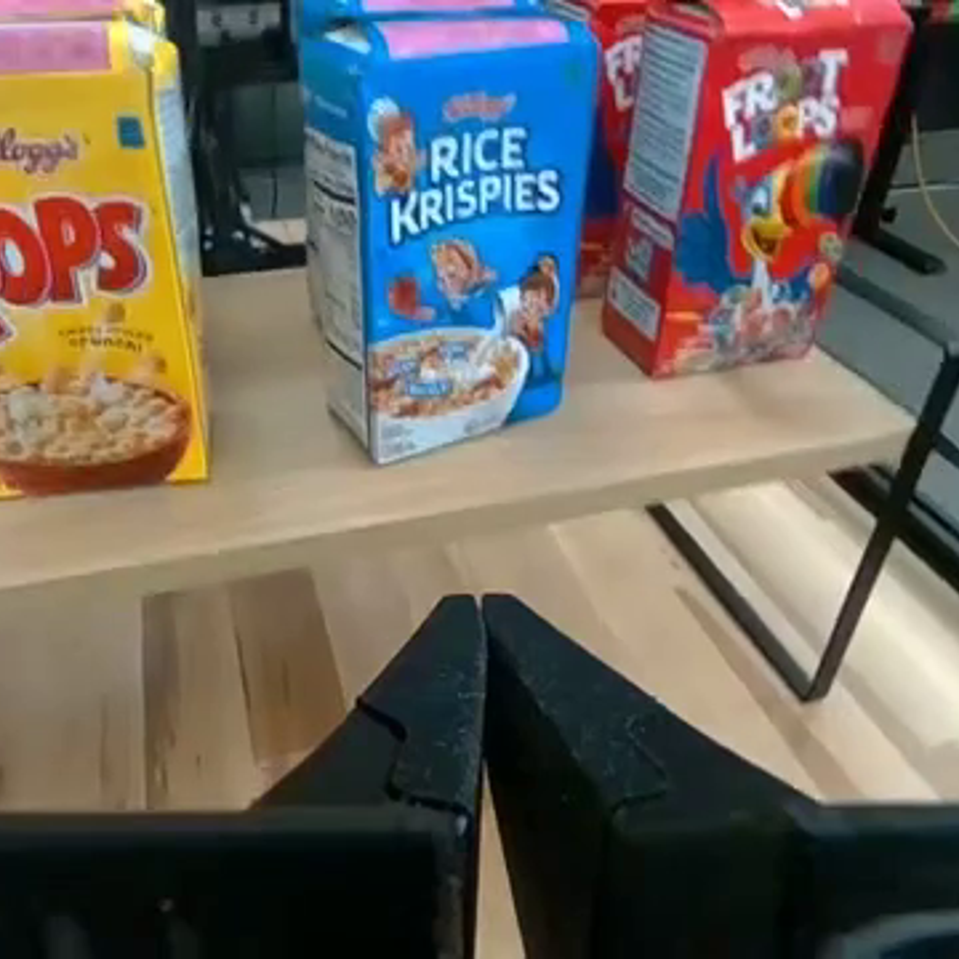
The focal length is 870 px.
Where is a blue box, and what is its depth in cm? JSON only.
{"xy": [443, 230], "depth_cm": 24.7}
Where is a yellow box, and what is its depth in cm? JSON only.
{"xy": [43, 267], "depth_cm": 22.8}
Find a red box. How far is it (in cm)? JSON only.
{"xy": [749, 171], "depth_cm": 28.5}
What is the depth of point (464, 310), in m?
0.26
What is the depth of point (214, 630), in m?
0.42
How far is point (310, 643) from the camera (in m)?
0.42
